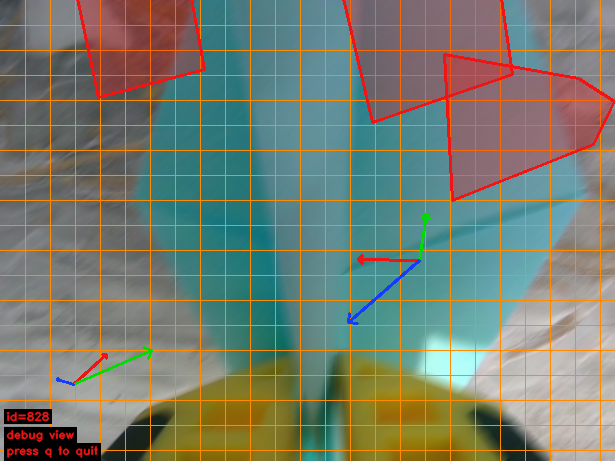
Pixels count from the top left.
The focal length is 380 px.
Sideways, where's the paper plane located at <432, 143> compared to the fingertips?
right by 2.7cm
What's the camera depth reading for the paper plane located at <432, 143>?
~8.8cm
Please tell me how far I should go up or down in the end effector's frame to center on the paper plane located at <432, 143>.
up by 5.2cm
